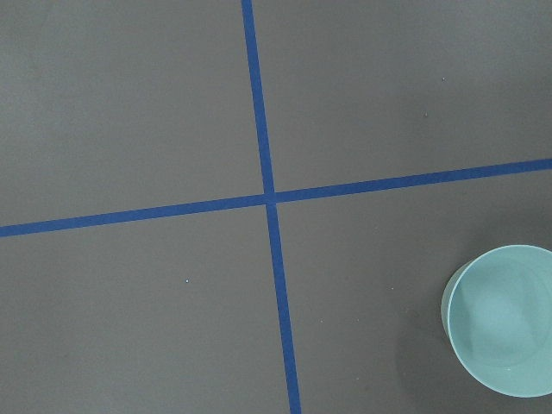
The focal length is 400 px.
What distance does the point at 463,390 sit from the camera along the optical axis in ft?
1.195

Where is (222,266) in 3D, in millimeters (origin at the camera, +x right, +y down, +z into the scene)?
(-51, 54, 376)

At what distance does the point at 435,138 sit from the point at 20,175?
40.0 cm

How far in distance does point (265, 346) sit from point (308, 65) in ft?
0.881

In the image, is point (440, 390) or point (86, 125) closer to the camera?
point (440, 390)

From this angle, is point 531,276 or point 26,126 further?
point 26,126

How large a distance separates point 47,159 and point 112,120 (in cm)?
7.4

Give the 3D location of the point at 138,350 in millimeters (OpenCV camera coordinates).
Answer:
(-128, 133, 374)

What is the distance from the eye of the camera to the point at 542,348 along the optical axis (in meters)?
0.362

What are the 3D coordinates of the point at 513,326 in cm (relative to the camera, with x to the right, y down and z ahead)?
(21.7, 10.8, 36.5)

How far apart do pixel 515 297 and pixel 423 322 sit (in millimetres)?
88

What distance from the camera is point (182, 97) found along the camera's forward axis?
15.25 inches

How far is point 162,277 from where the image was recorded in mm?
377

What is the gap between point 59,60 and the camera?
39.3 centimetres

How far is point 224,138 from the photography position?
15.11 inches

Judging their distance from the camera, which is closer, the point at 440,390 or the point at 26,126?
the point at 440,390

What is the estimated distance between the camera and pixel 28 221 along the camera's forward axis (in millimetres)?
385

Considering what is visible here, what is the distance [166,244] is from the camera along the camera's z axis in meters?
0.379

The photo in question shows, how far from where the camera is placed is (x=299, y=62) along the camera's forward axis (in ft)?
1.266

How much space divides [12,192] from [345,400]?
0.372 metres

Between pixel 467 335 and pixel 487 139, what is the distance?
0.183 m
